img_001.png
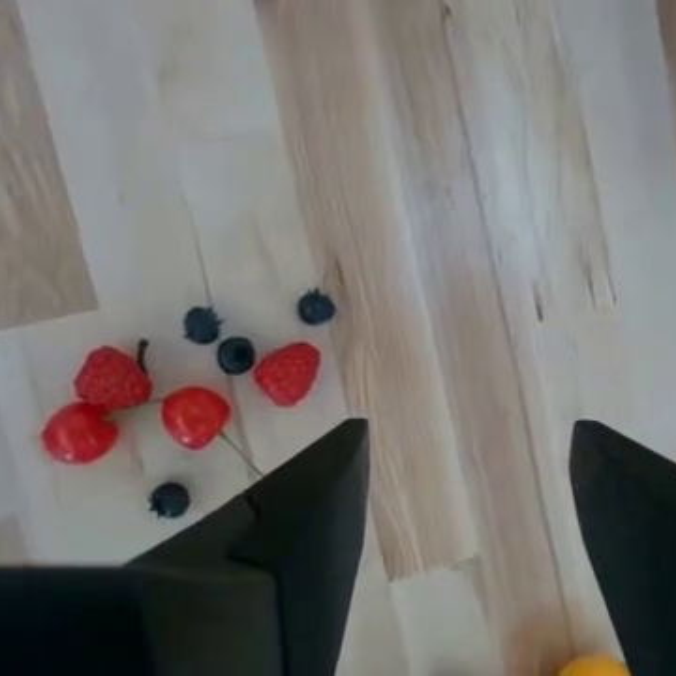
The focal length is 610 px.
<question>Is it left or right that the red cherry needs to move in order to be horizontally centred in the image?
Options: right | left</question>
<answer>right</answer>
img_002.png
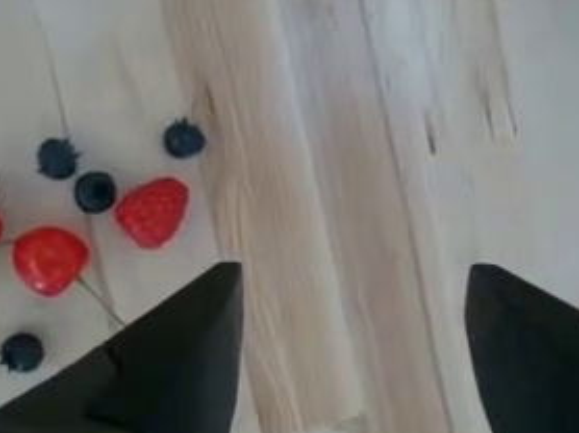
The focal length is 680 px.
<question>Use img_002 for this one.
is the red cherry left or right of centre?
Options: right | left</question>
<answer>left</answer>
